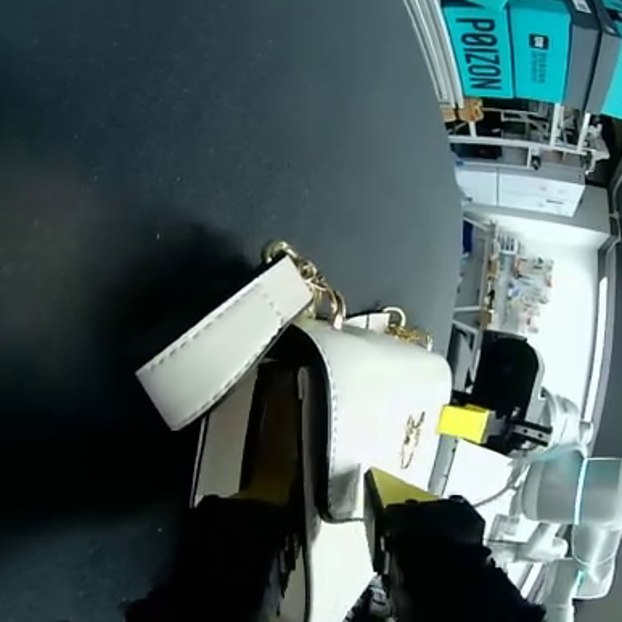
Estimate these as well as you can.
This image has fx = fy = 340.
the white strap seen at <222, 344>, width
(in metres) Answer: approx. 0.017 metres
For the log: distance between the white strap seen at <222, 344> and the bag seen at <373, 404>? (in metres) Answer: approx. 0.068 metres
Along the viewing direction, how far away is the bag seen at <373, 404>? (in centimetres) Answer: approx. 13.0 centimetres
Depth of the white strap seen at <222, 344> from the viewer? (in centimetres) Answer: approx. 8.3 centimetres
